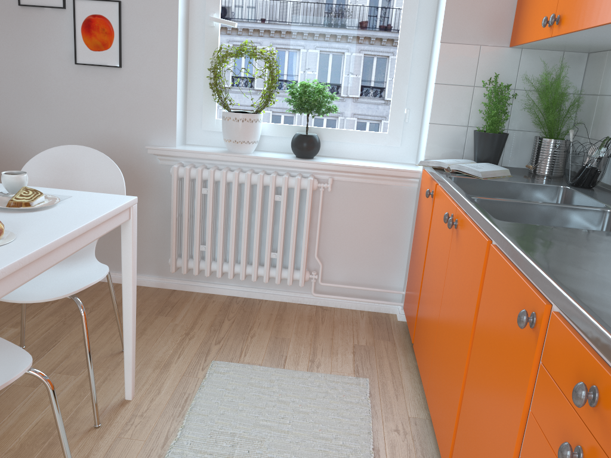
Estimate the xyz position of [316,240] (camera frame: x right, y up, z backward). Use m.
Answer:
(0.14, -0.09, -2.78)

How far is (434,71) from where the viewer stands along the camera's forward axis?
100 inches

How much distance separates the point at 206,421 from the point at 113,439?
1.03ft

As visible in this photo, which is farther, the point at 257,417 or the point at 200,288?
the point at 200,288

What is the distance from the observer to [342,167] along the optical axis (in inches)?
106

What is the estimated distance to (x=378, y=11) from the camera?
106 inches

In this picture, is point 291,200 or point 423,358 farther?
point 291,200

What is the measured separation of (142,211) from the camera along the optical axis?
292 cm

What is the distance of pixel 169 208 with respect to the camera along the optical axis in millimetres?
2900

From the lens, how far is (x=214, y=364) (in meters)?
2.24

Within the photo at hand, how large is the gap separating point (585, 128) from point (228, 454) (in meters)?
2.04

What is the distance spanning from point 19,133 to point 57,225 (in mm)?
1773

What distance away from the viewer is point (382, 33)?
272cm

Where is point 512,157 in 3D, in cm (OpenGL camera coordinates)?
(108, 32, -256)

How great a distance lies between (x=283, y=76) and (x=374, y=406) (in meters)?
1.72

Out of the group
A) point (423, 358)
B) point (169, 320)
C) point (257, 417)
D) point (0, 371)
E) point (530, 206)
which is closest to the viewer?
point (0, 371)

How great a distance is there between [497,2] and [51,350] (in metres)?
2.50

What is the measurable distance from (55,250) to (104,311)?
1.45 meters

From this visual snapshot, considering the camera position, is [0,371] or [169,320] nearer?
[0,371]

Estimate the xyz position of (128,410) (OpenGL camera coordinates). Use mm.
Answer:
(-580, -675, -1904)

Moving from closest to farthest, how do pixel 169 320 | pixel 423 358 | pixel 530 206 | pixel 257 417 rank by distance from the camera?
pixel 530 206, pixel 257 417, pixel 423 358, pixel 169 320

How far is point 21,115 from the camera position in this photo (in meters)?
2.86

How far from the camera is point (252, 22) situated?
9.10ft
